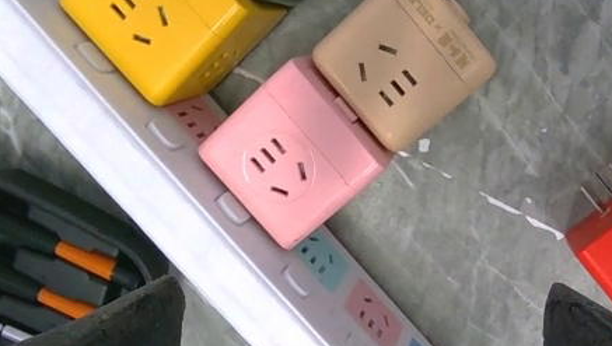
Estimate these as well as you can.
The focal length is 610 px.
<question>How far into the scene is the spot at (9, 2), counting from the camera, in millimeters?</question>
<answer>254</answer>
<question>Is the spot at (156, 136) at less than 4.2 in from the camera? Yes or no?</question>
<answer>No.</answer>
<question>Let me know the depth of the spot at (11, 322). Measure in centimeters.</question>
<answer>34.8</answer>
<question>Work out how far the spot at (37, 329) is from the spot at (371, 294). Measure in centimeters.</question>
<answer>18.5</answer>
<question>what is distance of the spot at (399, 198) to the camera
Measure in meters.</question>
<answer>0.315</answer>
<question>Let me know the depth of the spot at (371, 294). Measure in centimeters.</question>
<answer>30.7</answer>
